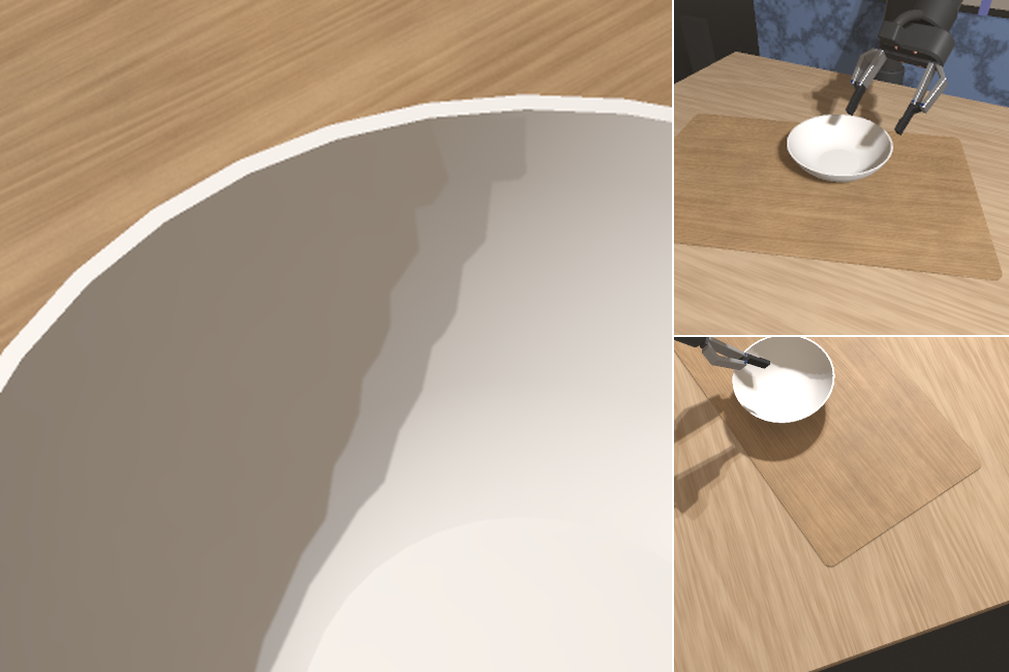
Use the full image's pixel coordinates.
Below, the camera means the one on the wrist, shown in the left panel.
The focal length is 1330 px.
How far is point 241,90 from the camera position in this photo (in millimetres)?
274

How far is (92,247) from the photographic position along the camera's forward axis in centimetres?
25.2

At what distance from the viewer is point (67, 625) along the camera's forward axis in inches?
7.47

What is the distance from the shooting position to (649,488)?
22.4 centimetres

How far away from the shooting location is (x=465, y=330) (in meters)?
0.224

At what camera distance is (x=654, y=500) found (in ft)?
0.733

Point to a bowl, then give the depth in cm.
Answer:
[494,476], 22.5 cm

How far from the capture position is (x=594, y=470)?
0.226m

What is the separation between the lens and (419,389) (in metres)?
0.224
